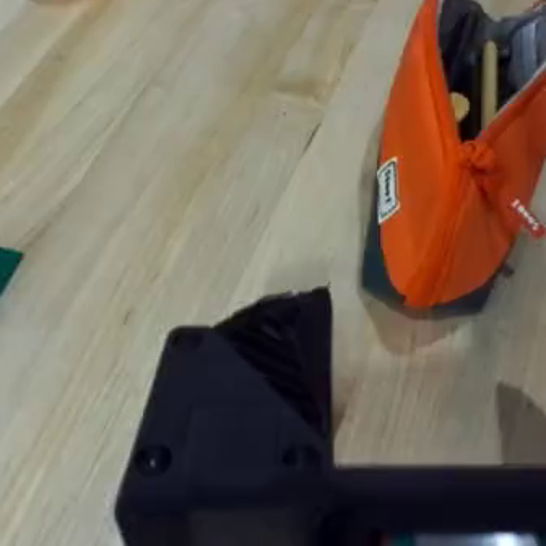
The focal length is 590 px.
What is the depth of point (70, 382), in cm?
34.4
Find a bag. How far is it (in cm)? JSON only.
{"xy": [444, 190], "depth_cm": 29.9}
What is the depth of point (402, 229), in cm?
33.2
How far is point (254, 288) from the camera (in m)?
0.371
